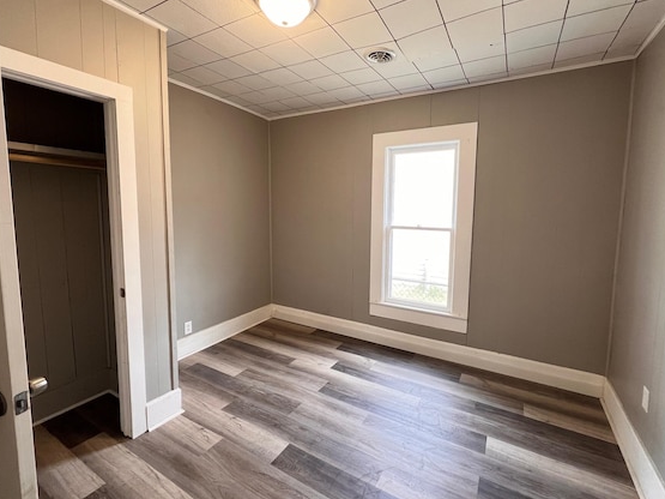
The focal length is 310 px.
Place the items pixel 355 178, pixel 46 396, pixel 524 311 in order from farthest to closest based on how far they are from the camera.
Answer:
pixel 355 178
pixel 524 311
pixel 46 396

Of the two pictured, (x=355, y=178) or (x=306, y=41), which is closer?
(x=306, y=41)

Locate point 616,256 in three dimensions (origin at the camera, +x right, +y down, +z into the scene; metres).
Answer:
(2.10, 0.04, 2.30)

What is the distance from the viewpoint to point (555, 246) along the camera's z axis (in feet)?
8.20

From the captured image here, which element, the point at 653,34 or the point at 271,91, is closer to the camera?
the point at 653,34

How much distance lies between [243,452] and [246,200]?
2.51 meters

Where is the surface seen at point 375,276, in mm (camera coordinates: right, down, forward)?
(463, 281, 3360)

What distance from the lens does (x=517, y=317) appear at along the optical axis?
2702 mm

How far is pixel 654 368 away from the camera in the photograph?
1648mm

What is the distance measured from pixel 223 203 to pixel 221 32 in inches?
66.9

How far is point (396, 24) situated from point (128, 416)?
9.49 feet

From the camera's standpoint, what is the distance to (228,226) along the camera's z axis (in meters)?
3.43

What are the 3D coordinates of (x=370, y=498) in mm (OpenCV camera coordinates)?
(193, 1242, 1611)

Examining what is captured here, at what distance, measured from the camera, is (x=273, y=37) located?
199 centimetres

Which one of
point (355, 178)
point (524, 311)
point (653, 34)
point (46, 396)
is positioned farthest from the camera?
point (355, 178)

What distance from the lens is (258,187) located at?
3773 mm

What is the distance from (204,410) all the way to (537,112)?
11.2 ft

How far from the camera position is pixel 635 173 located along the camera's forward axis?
6.66ft

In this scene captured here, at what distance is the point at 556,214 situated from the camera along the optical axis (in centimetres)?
248

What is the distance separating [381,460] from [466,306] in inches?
62.3

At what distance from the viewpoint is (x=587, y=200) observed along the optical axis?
236 cm

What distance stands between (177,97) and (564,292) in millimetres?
3682
